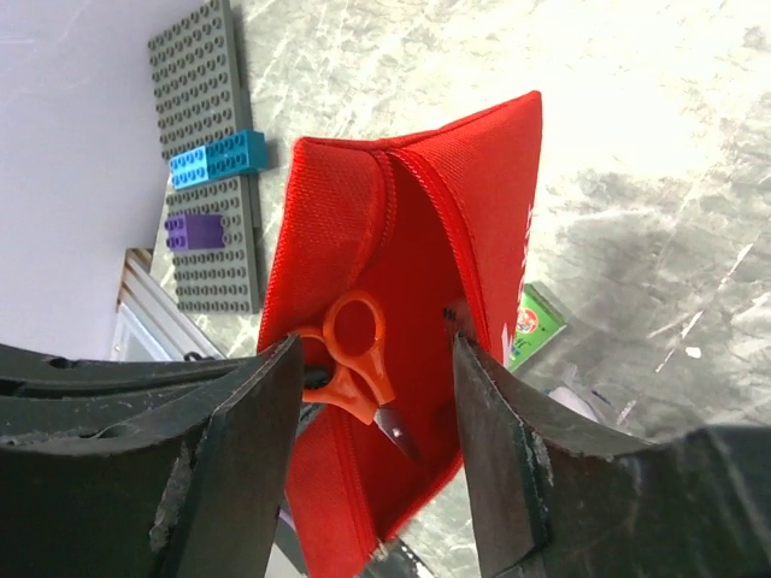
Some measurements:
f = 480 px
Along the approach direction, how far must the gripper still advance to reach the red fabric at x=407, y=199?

Approximately 2.1 cm

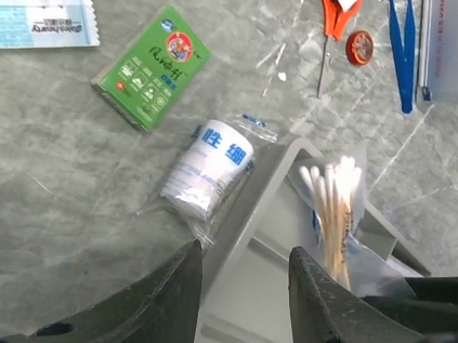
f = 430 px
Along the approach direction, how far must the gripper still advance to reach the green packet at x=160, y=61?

Approximately 11.6 cm

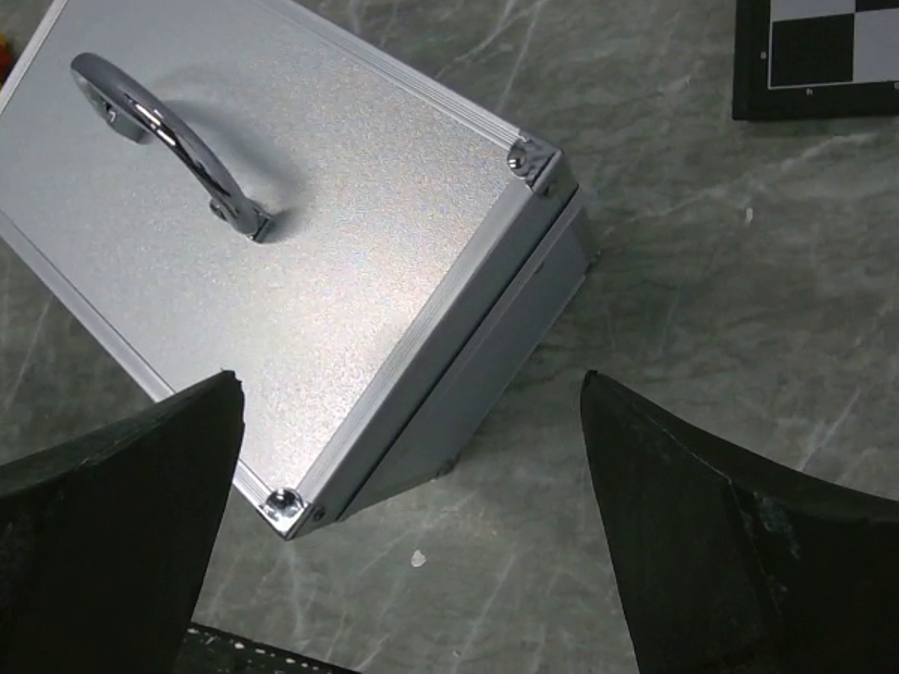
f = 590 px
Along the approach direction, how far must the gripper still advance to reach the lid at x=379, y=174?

Approximately 8.6 cm

